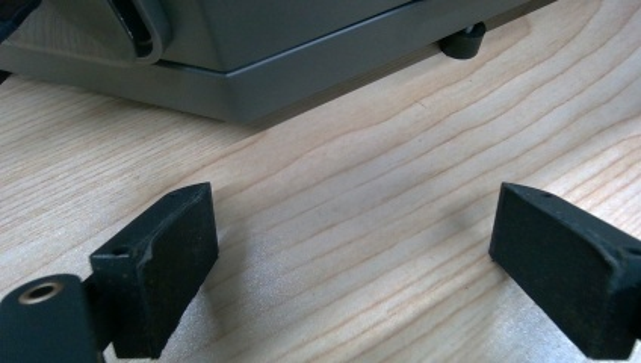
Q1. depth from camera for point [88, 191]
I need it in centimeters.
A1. Estimated at 12.1cm.

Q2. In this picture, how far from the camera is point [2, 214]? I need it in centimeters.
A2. It's roughly 11.6cm from the lens.

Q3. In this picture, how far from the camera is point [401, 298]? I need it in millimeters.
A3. I'd say 102mm.

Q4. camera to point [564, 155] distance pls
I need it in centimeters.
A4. The camera is 12.6cm from point [564, 155].

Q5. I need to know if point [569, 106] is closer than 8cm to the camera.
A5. No.

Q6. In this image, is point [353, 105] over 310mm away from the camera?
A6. No.

